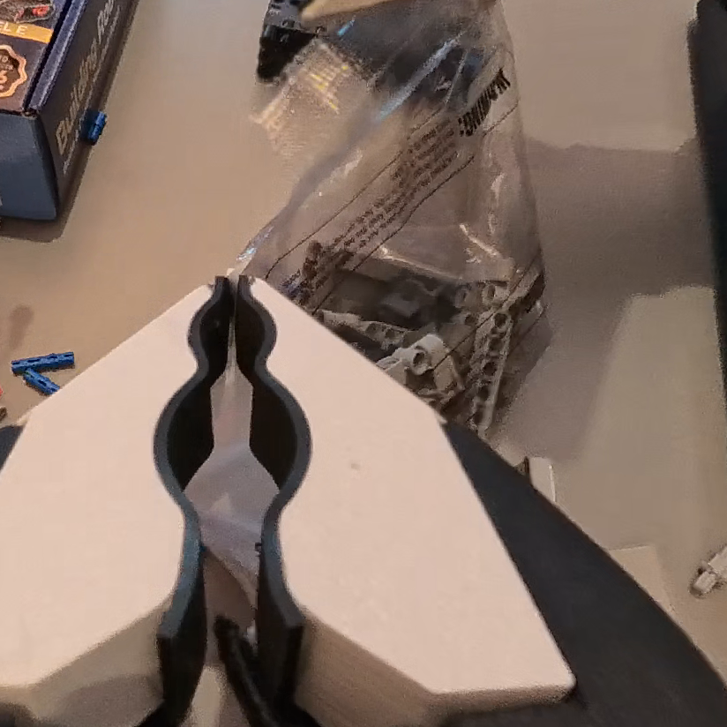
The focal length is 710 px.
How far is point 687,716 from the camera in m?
0.07

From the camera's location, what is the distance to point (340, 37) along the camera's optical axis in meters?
0.17

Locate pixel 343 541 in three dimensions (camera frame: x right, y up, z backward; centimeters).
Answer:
(-0.3, -1.9, -7.9)

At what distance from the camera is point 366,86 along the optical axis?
16.1 centimetres

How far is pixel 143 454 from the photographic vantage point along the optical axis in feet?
0.28

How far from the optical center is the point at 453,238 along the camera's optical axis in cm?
18.0

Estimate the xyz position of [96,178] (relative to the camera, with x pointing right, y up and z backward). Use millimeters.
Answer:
(-122, 84, -304)

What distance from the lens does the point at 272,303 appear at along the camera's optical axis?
121 mm

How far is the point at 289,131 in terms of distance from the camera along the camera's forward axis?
0.16 meters

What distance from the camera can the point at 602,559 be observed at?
0.08 meters

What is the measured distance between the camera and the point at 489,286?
19.3cm
